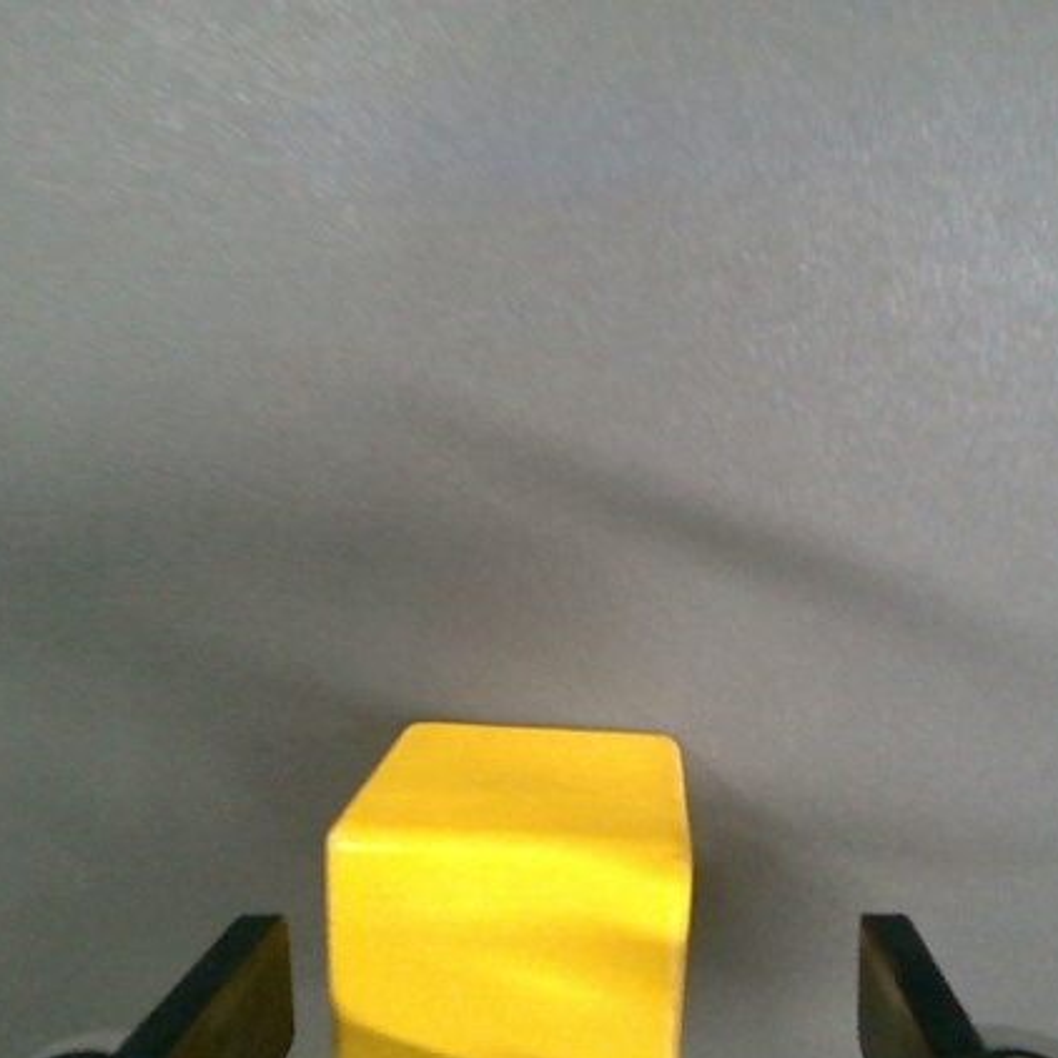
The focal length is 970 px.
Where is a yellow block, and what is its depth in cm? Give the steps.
Location: (507, 863)
Opposite edges: (328, 931), (686, 948)
Apparent size = sqrt((686 - 328)^2 + (948 - 931)^2) = 358 px
True size: about 4.6 cm
Depth = focal length * true size / apparent size = 970 * 4.6 / 358 = 12.5 cm
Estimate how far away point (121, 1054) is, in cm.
11.5
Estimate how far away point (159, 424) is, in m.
0.165
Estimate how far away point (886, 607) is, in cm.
17.2
